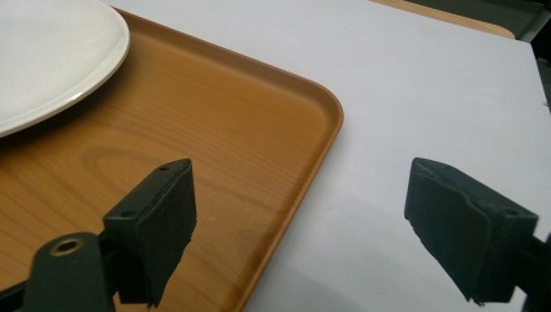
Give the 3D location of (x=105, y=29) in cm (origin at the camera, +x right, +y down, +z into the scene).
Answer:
(-13.0, -9.7, 21.5)

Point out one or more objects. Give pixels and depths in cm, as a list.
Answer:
- tray [215, 130]: 17.8 cm
- white desk [421, 83]: 24.7 cm
- plate [52, 52]: 20.8 cm

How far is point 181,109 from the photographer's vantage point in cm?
18.6

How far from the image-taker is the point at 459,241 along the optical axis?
71 mm

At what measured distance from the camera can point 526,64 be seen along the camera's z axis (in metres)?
0.29

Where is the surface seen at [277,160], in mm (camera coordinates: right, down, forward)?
(1, 3, 170)

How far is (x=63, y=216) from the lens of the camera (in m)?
0.13

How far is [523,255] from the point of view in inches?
2.41

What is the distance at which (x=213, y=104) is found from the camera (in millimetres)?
193

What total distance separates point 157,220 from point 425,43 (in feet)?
1.06

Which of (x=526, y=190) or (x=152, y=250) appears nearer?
(x=152, y=250)

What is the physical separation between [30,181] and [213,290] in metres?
0.11

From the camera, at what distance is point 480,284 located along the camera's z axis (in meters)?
0.07

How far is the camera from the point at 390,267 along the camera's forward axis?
13.9 centimetres

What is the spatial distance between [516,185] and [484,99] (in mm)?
93

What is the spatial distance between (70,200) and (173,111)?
3.06 inches

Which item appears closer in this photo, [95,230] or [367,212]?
[95,230]

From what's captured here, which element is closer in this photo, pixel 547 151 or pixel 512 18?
pixel 547 151
